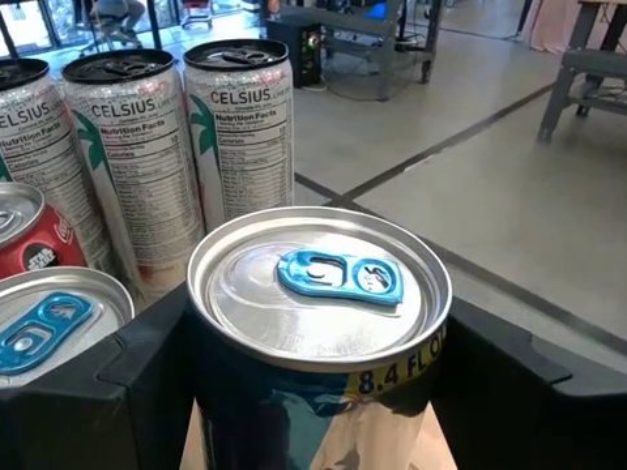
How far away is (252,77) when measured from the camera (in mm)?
196

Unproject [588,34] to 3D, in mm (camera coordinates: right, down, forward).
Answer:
(1409, -1033, 2280)

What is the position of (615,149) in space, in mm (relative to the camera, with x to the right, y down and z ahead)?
(1723, -490, 2555)

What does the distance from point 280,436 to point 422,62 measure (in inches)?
149.63

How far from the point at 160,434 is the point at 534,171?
8.612 feet

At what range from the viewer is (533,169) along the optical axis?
239.8 cm

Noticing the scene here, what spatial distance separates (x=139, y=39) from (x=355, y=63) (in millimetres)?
2117

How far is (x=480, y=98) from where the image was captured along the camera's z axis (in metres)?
3.22

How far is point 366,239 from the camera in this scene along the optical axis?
102mm

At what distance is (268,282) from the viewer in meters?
0.09

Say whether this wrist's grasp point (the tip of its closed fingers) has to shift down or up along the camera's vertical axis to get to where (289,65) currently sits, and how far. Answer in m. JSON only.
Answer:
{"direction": "up", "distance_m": 0.102}

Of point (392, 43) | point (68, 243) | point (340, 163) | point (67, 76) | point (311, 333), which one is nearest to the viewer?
point (311, 333)

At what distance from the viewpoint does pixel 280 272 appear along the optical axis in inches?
3.41

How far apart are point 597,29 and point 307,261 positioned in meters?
3.07

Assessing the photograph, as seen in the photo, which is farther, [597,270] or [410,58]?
[410,58]

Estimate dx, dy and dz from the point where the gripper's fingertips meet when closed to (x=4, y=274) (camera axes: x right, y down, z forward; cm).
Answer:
(-11.1, -0.3, 3.2)

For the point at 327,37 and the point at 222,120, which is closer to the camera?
the point at 222,120

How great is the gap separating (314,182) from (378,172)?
14.27 inches

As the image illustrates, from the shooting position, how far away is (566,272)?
1762 mm

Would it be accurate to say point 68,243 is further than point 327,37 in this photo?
No

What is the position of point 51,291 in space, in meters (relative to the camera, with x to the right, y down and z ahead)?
(-0.071, 0.015, 0.110)

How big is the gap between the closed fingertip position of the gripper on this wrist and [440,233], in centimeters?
193.2

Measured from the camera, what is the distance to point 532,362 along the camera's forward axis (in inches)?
2.72

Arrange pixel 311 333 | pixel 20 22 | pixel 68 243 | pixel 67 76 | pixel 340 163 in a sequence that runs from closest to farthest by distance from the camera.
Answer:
1. pixel 311 333
2. pixel 68 243
3. pixel 67 76
4. pixel 340 163
5. pixel 20 22

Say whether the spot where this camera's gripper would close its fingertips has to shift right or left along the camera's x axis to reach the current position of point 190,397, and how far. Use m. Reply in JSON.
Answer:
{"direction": "left", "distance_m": 0.028}

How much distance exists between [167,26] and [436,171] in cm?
353.2

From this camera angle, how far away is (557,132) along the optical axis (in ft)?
8.98
